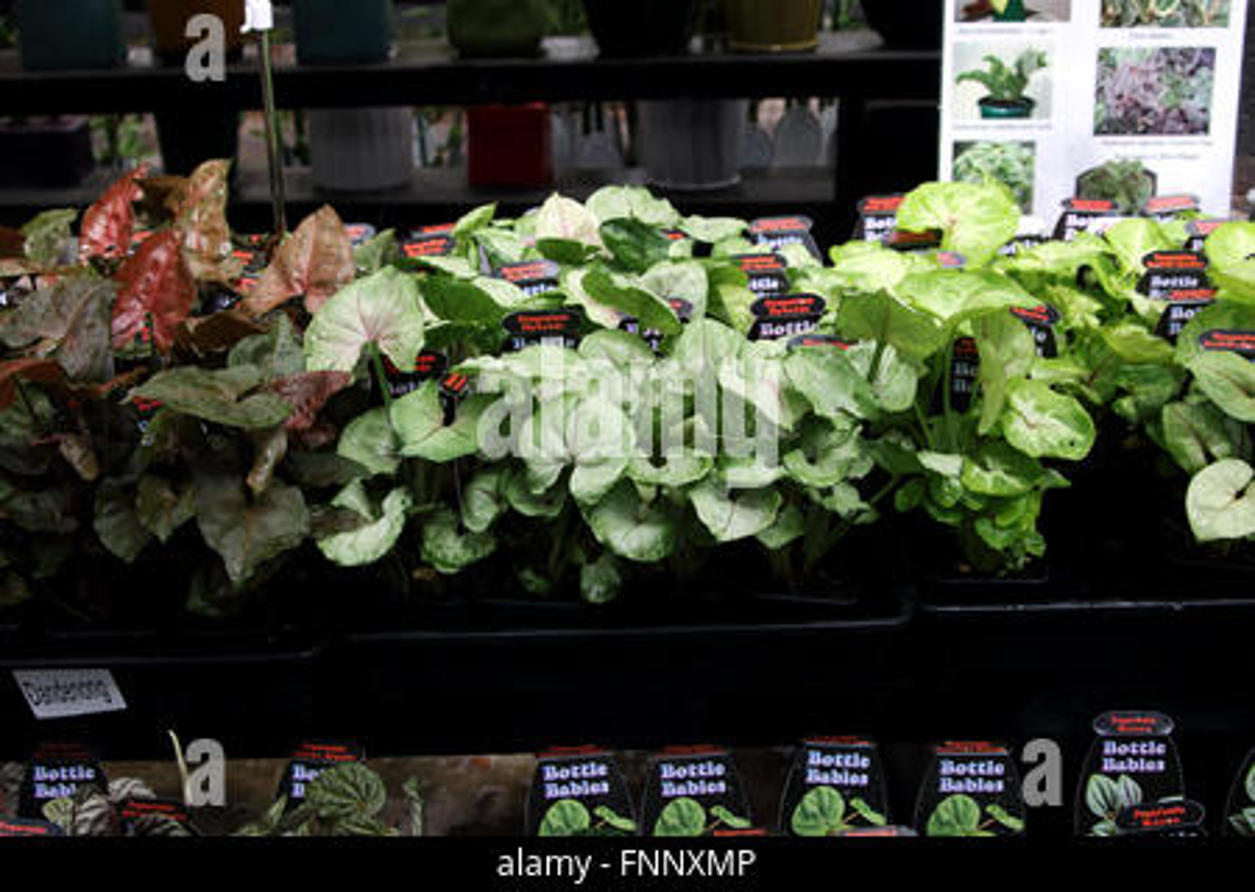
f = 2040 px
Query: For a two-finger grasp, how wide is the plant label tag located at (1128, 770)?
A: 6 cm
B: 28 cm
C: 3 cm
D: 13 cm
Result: A
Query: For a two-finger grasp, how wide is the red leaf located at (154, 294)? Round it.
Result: 5 cm.
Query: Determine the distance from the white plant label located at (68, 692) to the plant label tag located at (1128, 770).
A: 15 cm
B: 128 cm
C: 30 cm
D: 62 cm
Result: D
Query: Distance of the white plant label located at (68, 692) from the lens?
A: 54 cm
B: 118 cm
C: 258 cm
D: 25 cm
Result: B
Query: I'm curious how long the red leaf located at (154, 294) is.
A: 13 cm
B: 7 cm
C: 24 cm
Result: B
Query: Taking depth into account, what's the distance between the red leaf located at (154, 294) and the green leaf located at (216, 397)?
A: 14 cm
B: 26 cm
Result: A
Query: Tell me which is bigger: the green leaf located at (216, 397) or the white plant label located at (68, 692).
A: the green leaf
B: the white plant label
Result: A
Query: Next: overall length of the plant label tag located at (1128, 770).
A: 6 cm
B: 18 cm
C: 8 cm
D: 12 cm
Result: C
